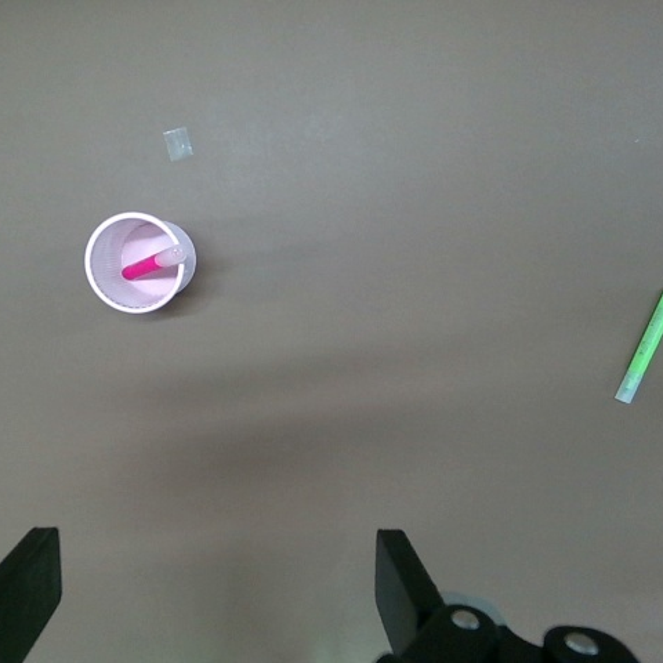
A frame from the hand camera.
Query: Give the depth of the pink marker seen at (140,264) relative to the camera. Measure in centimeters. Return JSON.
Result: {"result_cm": 53.7}
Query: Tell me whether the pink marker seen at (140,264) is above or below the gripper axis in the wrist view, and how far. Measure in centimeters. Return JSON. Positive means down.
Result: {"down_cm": -10.2}
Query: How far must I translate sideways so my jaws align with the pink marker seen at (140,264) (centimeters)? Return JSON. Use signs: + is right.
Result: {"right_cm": -10.5}
